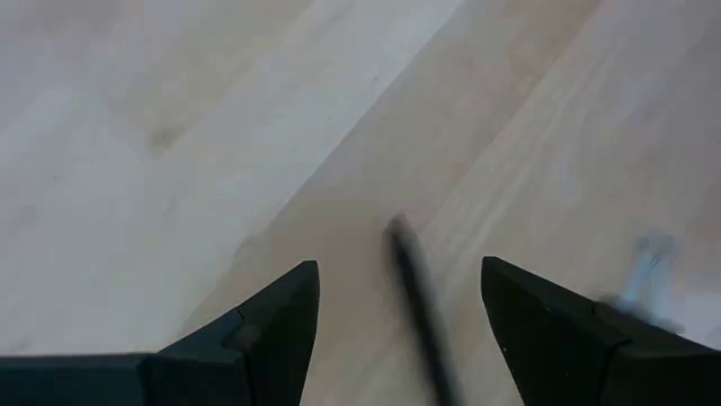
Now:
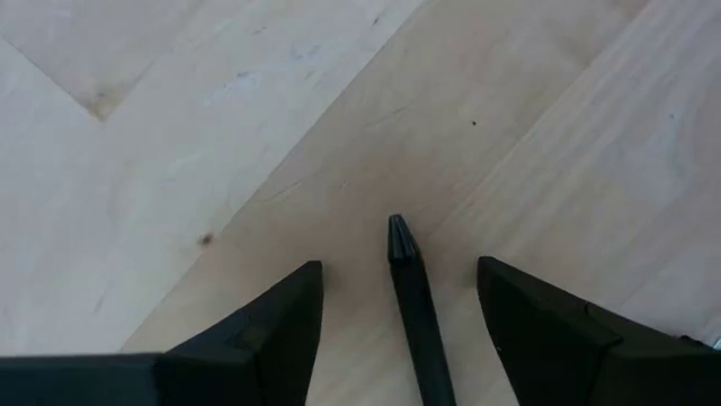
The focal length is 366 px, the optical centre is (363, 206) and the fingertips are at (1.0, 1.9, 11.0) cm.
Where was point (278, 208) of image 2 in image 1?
[302, 215]
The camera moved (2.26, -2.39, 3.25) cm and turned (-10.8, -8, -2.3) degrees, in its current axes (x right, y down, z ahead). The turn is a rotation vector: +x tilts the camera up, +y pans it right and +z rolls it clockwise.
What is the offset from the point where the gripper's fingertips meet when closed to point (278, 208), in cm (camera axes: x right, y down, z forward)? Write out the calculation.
Same point in image 1: (302, 215)
Lens distortion: small
With the camera's turn undone = (302, 215) rotated by (10.8, 8, 2.3) degrees = (354, 144)
Disparity in x = 354 - 278 = 76 px
Pixels from centre = 354 - 363 = -9 px
Depth = (focal length * move right - pixels from centre * move ahead) / disparity = (366 * 2.26 - (-9) * 3.25) / 76 = (827.16 - (-29.25)) / 76 = 856.41 / 76 = 11.3 cm
Right of the camera = (x - centre x) * depth / focal length = (278 - 363) * 11.3 / 366 = -2.6 cm
Down from the camera = (y - centre y) * depth / focal length = (208 - 206) * 11.3 / 366 = 0.1 cm
Offset = (right, down, depth) - fingertips = (-2.6, 0.1, 11.3) - (1.0, 1.9, 11.0) = (-3.6, -1.8, 0.3) cm
Is that point where the fingertips would close? maybe
